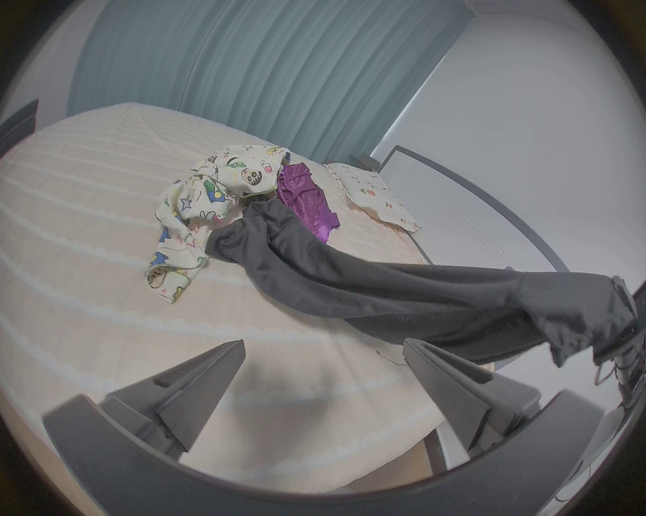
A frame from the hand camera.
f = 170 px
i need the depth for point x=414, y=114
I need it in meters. ~1.089 m.
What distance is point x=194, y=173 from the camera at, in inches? ~13.9 in.
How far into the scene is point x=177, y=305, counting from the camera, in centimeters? ~16.4 cm.
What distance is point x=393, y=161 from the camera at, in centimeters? ~117.8 cm.
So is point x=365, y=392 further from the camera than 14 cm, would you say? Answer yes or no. Yes.
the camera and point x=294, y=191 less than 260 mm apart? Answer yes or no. No.
